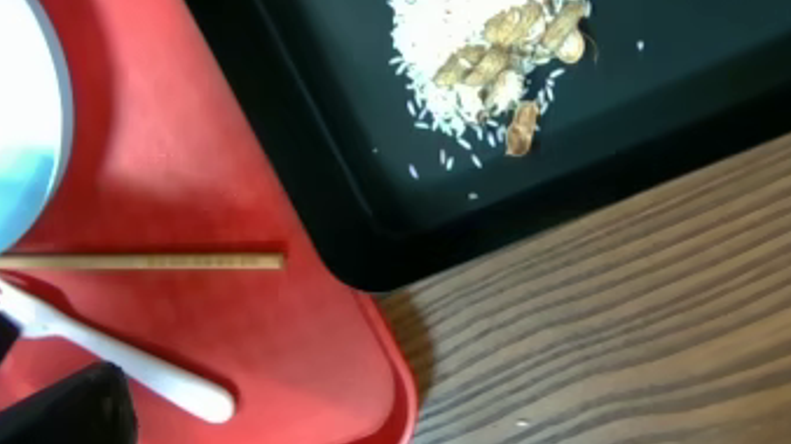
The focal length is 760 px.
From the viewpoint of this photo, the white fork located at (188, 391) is 39.0 centimetres away.
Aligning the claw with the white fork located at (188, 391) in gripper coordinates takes 16.0 centimetres left and 21.6 centimetres down.
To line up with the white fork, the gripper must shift left.
